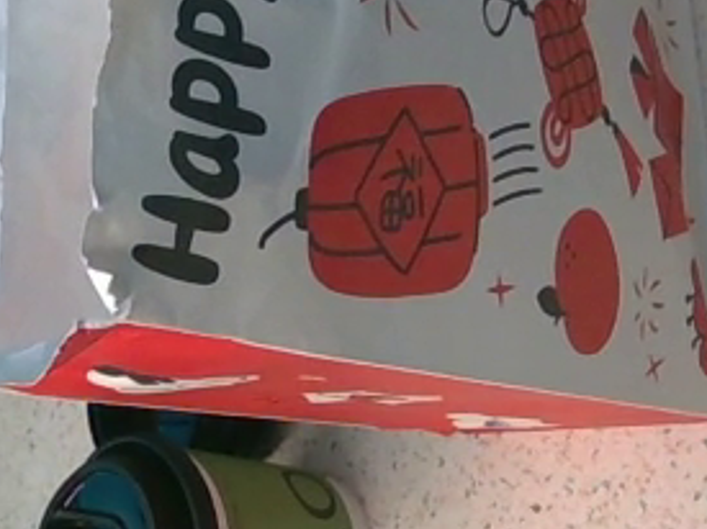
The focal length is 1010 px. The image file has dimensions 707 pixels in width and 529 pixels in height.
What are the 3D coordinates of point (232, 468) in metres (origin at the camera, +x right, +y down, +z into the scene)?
(-0.048, 0.079, 0.391)

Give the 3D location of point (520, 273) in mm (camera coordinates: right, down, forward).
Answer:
(39, 2, 248)

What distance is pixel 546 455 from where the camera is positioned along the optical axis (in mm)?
394

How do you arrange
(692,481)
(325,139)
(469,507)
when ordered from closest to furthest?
1. (325,139)
2. (692,481)
3. (469,507)

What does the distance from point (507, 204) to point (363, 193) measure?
5.3cm

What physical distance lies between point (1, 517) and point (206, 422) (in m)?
0.262

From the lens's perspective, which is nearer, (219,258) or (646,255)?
(219,258)

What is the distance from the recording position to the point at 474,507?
0.411m

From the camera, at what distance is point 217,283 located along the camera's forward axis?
0.176 meters

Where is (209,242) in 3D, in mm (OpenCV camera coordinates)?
(-25, -4, 174)

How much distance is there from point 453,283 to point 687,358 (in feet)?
0.415

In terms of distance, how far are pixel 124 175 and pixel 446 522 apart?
11.45 inches

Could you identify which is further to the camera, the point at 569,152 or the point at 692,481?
the point at 692,481

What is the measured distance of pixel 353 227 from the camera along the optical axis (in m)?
0.200

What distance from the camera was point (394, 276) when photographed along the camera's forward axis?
211 mm

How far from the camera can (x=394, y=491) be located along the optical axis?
436mm

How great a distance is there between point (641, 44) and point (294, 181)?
0.178 metres

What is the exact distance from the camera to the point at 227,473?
386 mm

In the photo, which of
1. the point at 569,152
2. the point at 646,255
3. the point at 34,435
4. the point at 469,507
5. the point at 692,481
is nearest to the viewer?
the point at 569,152

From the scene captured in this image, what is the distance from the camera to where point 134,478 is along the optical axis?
0.363m

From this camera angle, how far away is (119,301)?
161mm

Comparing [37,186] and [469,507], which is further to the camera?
[469,507]

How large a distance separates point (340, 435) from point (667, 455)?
0.150 metres
